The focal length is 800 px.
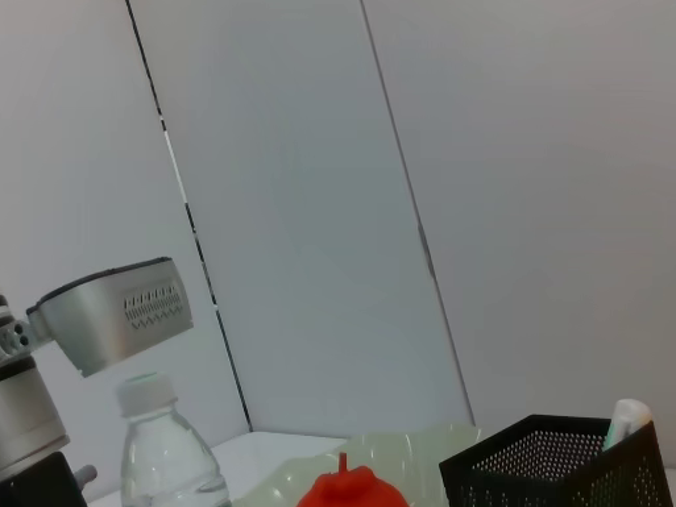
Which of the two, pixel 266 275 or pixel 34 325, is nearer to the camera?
pixel 34 325

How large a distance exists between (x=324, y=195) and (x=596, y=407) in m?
0.335

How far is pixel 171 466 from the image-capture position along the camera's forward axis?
1.456ft

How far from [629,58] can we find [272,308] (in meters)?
0.515

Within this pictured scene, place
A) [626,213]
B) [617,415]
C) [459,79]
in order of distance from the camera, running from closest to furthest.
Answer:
1. [617,415]
2. [626,213]
3. [459,79]

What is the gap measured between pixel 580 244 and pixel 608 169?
61mm

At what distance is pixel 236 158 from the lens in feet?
2.997

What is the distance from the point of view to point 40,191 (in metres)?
0.915

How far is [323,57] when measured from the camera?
0.763 m

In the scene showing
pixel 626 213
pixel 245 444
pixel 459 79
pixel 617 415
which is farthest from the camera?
pixel 245 444

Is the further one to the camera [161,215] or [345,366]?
[161,215]

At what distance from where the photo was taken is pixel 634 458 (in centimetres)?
35.4

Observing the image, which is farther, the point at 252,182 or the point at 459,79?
the point at 252,182

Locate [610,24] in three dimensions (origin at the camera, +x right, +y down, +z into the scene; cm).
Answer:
(18.1, -15.2, 54.1)

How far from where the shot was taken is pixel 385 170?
2.406 ft

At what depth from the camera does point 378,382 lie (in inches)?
31.96

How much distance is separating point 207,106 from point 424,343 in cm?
39.4

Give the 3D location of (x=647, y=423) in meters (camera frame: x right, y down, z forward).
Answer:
(0.138, 0.076, 0.361)

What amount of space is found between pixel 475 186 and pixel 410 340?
0.582 feet

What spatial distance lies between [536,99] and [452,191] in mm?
114

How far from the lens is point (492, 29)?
2.004ft

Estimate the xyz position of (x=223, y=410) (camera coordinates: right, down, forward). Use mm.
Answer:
(-147, 201, 1016)

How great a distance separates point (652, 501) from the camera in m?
0.362
